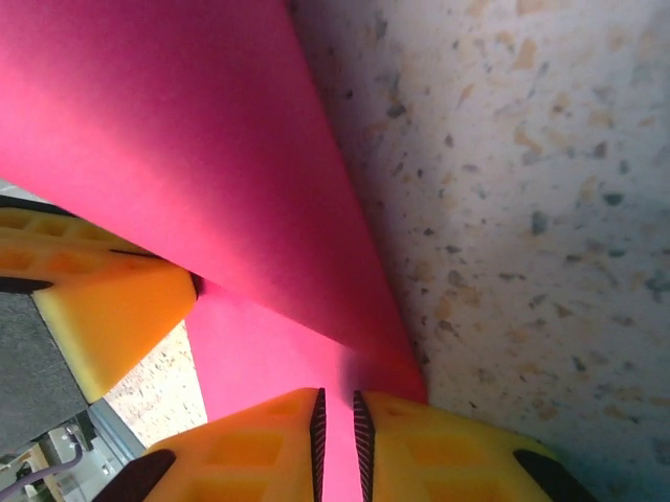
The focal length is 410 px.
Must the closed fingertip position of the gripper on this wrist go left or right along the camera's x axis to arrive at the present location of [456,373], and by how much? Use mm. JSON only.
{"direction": "right", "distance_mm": 20}

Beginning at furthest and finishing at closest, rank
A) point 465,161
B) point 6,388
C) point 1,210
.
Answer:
point 1,210 → point 6,388 → point 465,161

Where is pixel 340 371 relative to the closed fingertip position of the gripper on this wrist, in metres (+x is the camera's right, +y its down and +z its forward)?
(0.000, -0.008, 0.001)

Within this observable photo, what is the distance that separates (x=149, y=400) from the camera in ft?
0.709

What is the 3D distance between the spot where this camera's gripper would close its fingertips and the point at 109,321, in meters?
0.062

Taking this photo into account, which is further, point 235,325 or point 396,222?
point 235,325

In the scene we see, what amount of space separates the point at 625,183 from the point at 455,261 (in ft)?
0.081

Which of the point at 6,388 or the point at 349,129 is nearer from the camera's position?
the point at 349,129

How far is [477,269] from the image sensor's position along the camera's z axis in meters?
0.062

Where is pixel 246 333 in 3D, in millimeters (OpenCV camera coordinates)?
(-26, 22, 118)

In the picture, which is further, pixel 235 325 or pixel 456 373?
pixel 235 325

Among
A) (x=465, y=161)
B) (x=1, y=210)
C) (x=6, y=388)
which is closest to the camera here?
(x=465, y=161)

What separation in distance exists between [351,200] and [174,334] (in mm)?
116

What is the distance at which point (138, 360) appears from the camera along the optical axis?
0.371 feet

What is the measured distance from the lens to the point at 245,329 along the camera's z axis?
11.7 cm

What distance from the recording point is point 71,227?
12.0 centimetres

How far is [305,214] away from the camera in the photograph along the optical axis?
0.212 feet

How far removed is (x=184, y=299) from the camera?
0.401 ft

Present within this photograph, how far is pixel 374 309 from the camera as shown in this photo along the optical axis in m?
0.071

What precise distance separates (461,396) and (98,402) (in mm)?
348

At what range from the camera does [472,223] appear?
2.37 inches

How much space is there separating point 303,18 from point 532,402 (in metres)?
0.072

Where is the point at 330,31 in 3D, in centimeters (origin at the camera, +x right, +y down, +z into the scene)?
(-0.1, -3.6, 6.5)

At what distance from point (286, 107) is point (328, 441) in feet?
0.285

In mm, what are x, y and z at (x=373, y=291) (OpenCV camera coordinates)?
(6, 6, 71)

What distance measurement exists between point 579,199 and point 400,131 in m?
0.027

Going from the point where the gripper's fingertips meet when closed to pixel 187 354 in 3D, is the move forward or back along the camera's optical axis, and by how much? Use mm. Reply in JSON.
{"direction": "forward", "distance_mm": 62}
